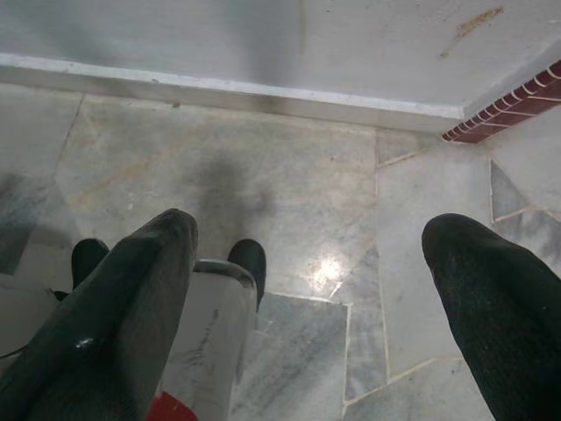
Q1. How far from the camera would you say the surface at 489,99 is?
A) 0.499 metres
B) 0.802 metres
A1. A

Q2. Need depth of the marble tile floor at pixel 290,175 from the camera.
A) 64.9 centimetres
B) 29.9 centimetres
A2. A

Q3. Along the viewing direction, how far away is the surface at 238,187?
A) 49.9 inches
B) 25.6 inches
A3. B

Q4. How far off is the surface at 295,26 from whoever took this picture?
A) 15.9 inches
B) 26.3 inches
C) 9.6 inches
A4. A

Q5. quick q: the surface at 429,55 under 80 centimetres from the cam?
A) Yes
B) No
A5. A

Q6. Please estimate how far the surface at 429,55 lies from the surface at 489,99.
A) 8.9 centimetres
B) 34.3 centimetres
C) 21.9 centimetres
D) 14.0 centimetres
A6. D

